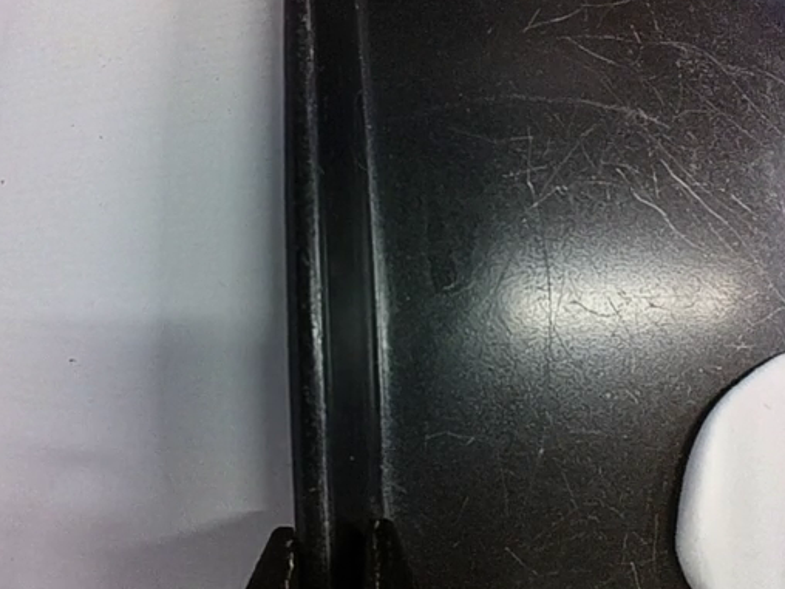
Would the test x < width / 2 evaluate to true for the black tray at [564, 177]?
no
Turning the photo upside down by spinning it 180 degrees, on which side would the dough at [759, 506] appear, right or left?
left
